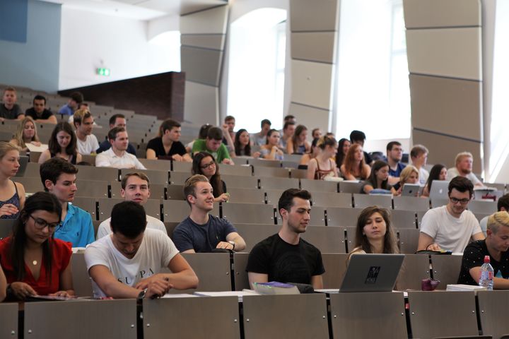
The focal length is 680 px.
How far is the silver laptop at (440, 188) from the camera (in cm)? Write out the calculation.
Edges: (430, 190), (448, 190)
Actual size: about 17.2 cm
Apparent size = 448 - 430 = 18 px
Depth = focal length * actual size / apparent size = 680 * 17.2 / 18 = 649.8 cm
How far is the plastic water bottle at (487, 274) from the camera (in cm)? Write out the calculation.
Edges: (489, 256), (485, 288)
Actual size: about 17.5 cm
Apparent size = sqrt((489 - 485)^2 + (288 - 256)^2) = 32 px
Depth = focal length * actual size / apparent size = 680 * 17.5 / 32 = 371.9 cm
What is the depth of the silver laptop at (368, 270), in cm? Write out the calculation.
Edges: (339, 291), (404, 255)
Actual size: about 32.4 cm
Apparent size = sqrt((404 - 339)^2 + (291 - 255)^2) = 74 px
Depth = focal length * actual size / apparent size = 680 * 32.4 / 74 = 297.7 cm
